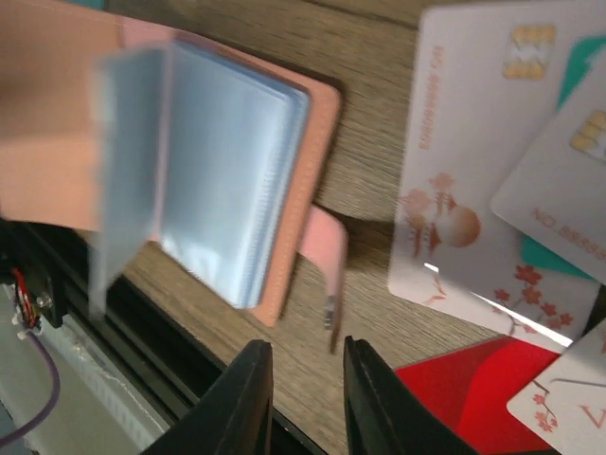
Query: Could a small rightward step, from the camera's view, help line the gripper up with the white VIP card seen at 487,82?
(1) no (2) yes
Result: 2
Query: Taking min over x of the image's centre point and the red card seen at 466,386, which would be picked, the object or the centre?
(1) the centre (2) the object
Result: 1
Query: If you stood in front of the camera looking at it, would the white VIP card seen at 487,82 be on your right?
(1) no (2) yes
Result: 1
